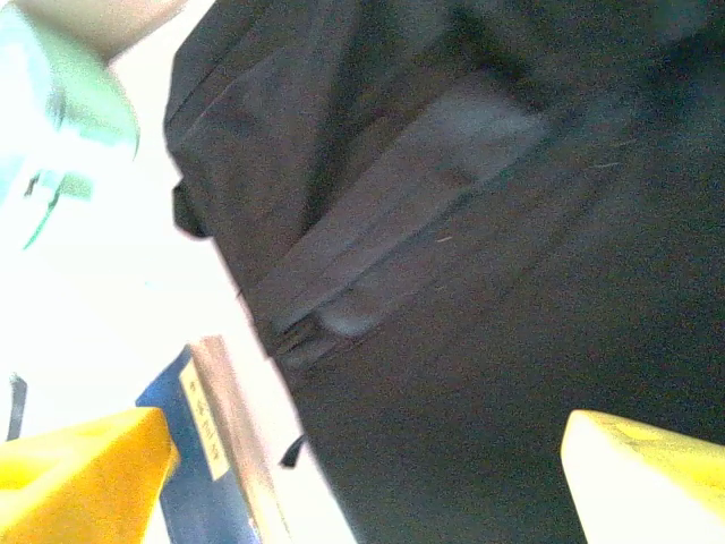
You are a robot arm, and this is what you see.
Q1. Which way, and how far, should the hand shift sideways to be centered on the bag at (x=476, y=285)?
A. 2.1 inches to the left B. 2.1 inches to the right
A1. B.

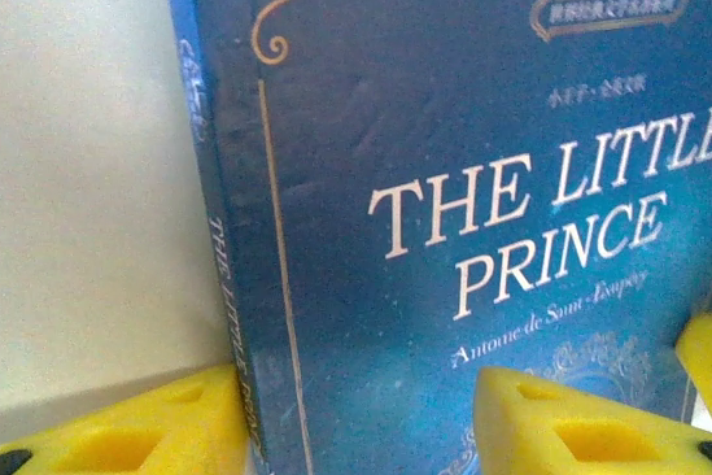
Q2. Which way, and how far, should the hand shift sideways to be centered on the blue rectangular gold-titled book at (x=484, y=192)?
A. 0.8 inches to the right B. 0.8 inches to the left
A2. A.

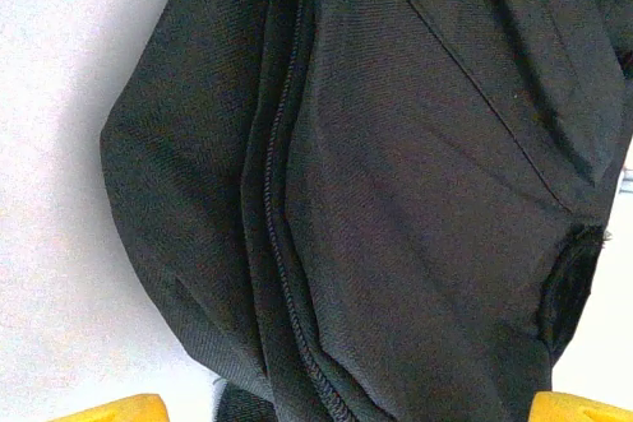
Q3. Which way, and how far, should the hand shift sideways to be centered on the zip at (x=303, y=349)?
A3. 0.5 inches to the left

